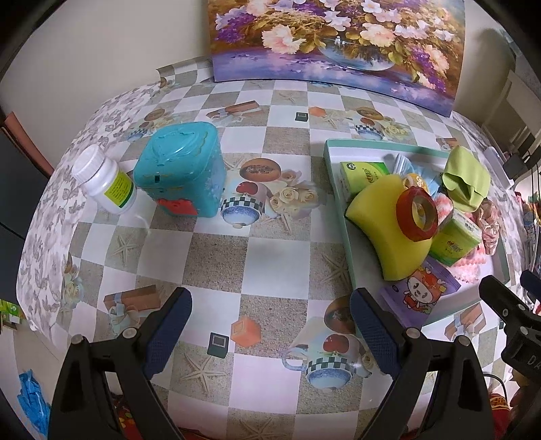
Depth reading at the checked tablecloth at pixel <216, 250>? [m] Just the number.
0.22
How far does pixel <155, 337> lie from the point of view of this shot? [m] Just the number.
0.07
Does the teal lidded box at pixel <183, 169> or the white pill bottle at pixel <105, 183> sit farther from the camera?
white pill bottle
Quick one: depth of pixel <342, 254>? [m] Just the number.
0.21
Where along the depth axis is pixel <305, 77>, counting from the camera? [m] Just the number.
0.35
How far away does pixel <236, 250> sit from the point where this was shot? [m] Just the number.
0.22
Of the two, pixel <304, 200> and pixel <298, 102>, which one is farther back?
pixel <298, 102>
